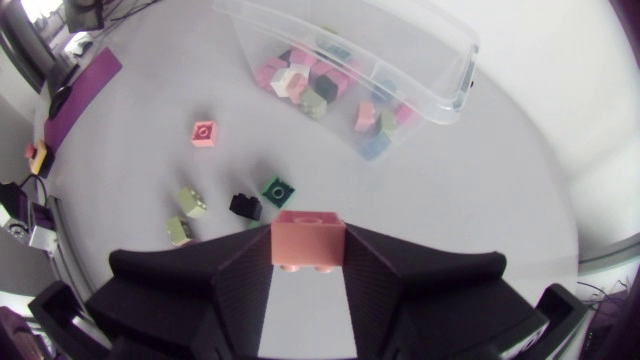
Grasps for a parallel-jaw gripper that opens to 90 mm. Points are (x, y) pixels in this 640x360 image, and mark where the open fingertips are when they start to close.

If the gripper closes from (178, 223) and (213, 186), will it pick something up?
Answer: No

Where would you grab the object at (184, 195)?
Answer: [[182, 184], [207, 227]]

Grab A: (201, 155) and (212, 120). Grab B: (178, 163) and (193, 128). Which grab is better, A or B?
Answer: A

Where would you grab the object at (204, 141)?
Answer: [[186, 152], [228, 123]]

